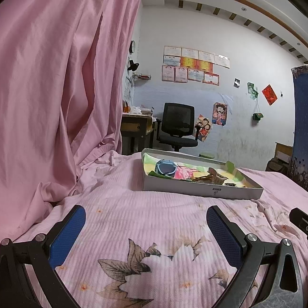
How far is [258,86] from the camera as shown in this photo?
6.446 ft

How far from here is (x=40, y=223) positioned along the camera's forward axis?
8.76 inches

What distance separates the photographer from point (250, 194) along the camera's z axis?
12.50 inches

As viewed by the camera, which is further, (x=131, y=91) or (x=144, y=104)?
(x=144, y=104)

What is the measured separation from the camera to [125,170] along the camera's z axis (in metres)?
0.38

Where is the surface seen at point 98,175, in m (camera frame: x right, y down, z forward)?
(-0.259, 0.096, 0.638)

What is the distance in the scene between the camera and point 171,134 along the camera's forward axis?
2121 millimetres

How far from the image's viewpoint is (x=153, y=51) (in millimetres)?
2020

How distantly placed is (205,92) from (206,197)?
2238 millimetres

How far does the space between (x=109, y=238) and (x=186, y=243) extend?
0.09 meters

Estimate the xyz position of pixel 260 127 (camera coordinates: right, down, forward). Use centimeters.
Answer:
(195.0, -52.5, 211.1)

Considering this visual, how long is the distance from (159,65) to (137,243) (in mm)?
2479

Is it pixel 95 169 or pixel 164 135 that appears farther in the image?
pixel 164 135

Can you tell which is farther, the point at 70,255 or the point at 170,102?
the point at 170,102

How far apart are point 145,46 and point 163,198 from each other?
260.4 centimetres

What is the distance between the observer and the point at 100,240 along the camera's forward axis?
13.7 cm

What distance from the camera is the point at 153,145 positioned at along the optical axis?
231.8 cm
